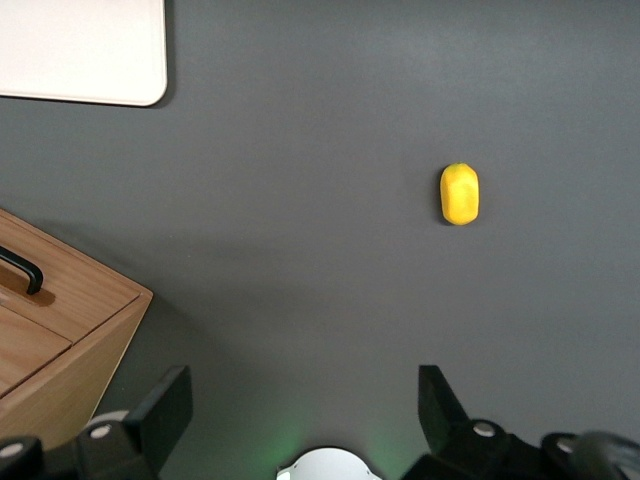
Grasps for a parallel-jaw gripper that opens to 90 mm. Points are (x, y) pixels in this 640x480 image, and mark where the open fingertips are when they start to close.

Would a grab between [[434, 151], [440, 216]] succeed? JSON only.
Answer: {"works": false, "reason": "finger_hits_object"}

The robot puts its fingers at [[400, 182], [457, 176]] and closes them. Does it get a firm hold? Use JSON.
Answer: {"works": false, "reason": "finger_hits_object"}

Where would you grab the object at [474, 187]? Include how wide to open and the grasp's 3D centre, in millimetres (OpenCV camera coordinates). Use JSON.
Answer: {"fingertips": [[428, 199], [484, 197]], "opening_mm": 75, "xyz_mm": [178, -57, 522]}

